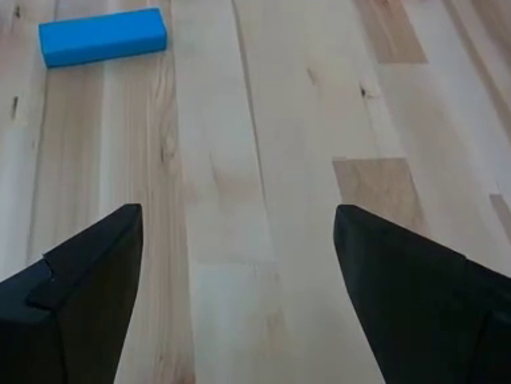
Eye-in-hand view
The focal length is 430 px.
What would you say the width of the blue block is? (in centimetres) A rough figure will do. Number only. 3
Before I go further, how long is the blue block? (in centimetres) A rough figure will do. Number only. 8
